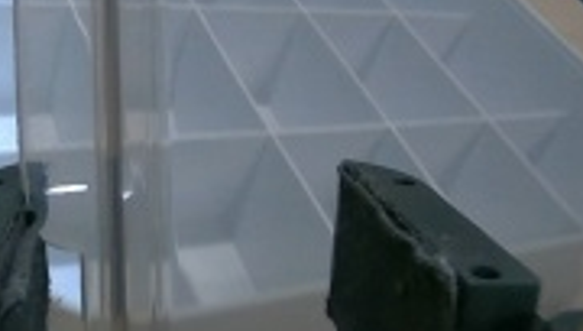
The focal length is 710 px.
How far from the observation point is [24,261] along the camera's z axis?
3.22 inches

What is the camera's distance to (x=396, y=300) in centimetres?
8.9

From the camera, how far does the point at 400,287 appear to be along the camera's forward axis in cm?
8.8

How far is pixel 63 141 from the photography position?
8.9 centimetres

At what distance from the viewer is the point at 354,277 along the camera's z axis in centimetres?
10.0
